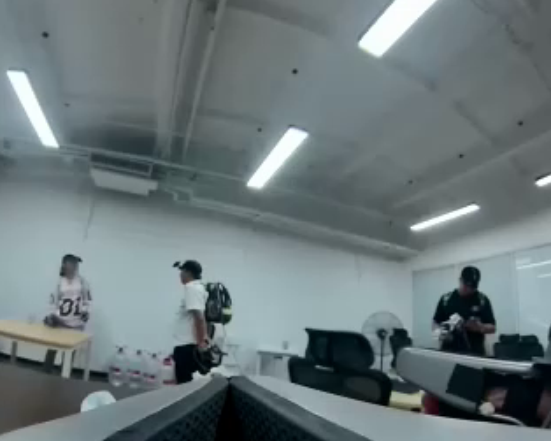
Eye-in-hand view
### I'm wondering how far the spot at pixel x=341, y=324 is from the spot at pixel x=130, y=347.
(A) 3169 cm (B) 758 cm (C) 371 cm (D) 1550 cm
C

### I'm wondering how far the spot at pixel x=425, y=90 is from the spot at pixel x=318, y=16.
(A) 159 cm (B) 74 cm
A

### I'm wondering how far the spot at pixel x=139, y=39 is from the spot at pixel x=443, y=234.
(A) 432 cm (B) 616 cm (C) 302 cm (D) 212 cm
B

